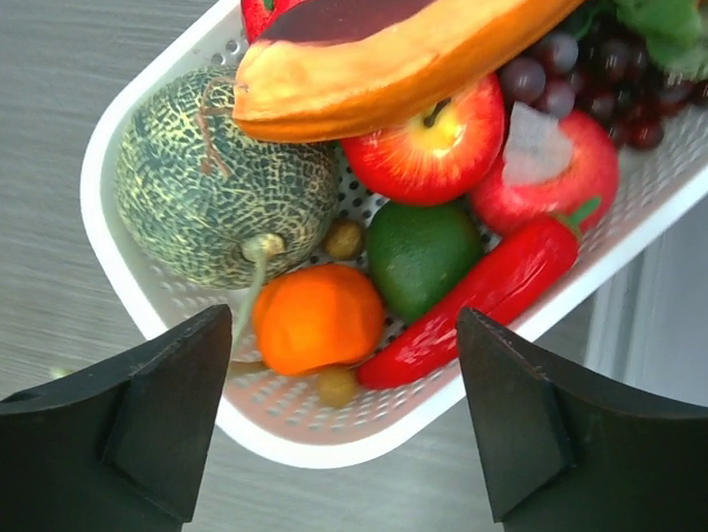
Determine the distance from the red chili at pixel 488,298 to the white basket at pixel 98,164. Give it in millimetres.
222 millimetres
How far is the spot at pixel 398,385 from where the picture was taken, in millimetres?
249 millimetres
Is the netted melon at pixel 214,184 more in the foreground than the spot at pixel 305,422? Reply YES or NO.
YES
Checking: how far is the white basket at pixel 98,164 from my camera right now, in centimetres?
25.2 centimetres
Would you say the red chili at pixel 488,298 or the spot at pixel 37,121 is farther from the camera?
the spot at pixel 37,121
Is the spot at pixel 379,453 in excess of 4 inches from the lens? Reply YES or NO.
YES
